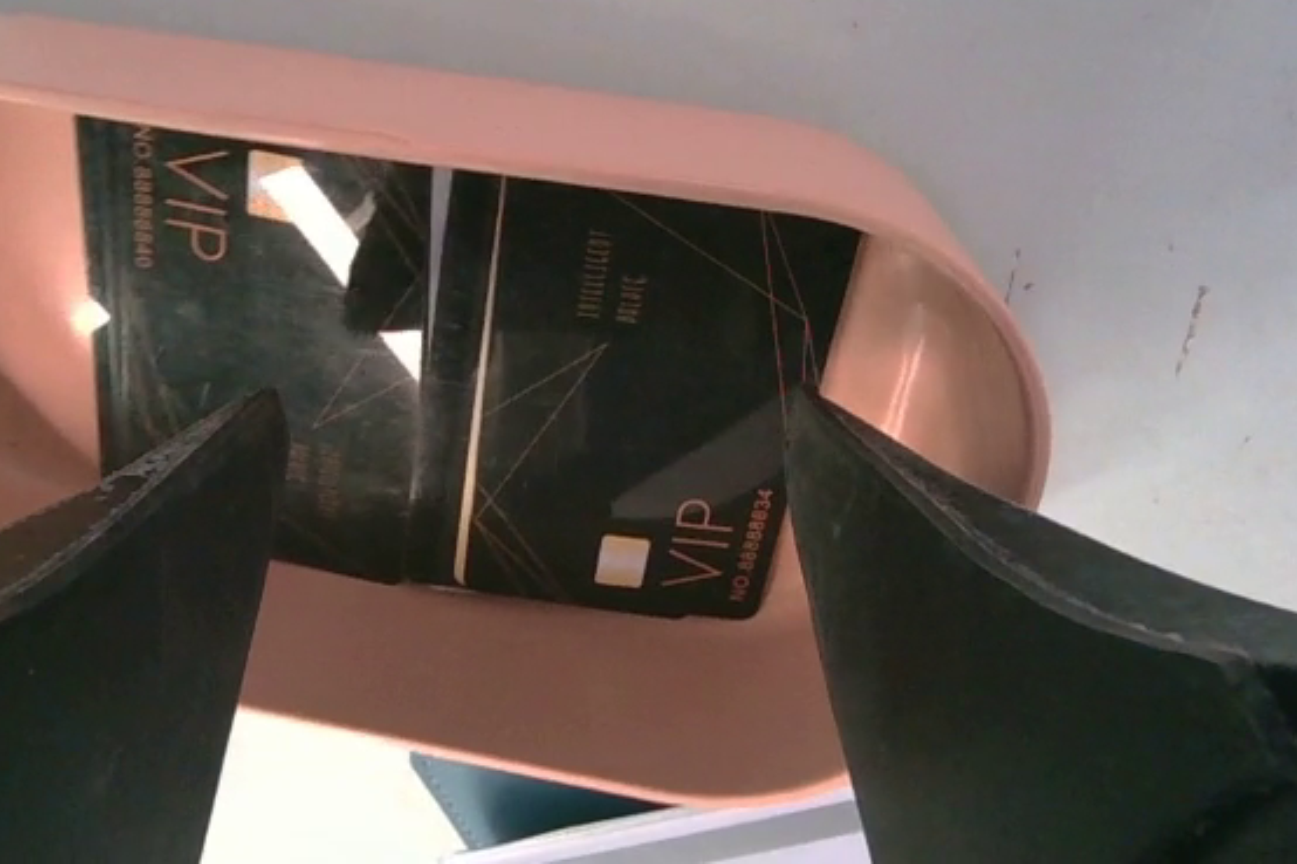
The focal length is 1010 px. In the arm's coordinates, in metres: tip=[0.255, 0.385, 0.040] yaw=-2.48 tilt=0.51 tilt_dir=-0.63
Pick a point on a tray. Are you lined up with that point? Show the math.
Tray: pixel (478, 115)
Where the gripper would land: (546, 369)
Offset right in the picture ~ -0.007 m
Offset up in the picture ~ 0.045 m
Picture right, in the arm's axes = (cos(yaw), sin(yaw)) = (cos(-2.48), sin(-2.48)) = (-0.789, -0.614)
Picture up, in the arm's axes = (-sin(yaw), cos(yaw)) = (0.614, -0.789)
Move = offset right * picture right + offset up * picture up = -0.007 * (-0.789, -0.614) + 0.045 * (0.614, -0.789) = (0.033, -0.031) m
Target = tip + move = (0.255, 0.385) + (0.033, -0.031) = (0.288, 0.354) m
Distance to move = sqrt(0.033**2 + (-0.031)**2) = 0.045 m
Lined up (within 0.02 m)? 0.045 >= 0.02, so no
